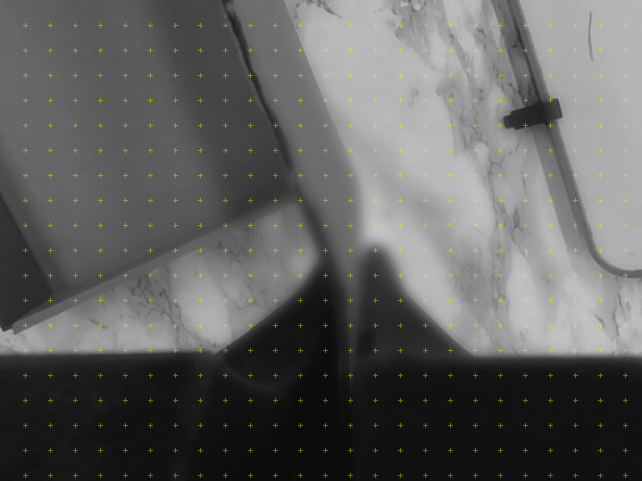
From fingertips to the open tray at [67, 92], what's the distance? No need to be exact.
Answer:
26 cm
